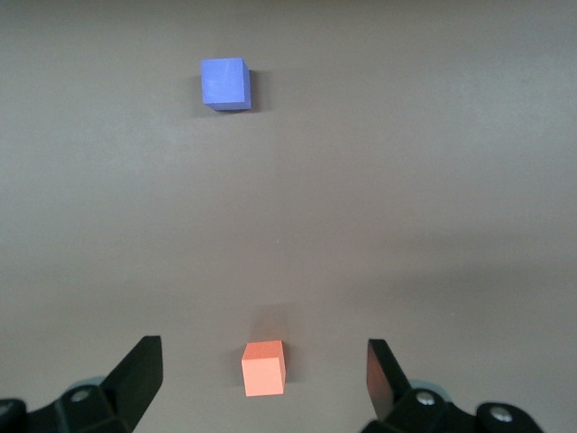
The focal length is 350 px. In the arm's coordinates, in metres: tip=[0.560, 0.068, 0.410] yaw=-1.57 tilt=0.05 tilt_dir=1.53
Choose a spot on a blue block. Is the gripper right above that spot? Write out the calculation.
Blue block: at (225, 76)
Going straight down, the gripper lands at: (294, 225)
Gap right in the image ~ -0.091 m
Gap up in the image ~ 0.222 m
Image right, in the arm's axes = (cos(yaw), sin(yaw)) = (cos(-1.57), sin(-1.57)) = (0.001, -1.000)
Image up, in the arm's axes = (-sin(yaw), cos(yaw)) = (1.000, 0.001)
Move = gap right * image right + gap up * image up = -0.091 * (0.001, -1.000) + 0.222 * (1.000, 0.001) = (0.222, 0.091) m
Target = tip + move = (0.560, 0.068) + (0.222, 0.091) = (0.782, 0.159) m
Length of the move = sqrt(0.222**2 + 0.091**2) = 0.240 m
Lined up (within 0.02 m)? 0.240 >= 0.02, so no
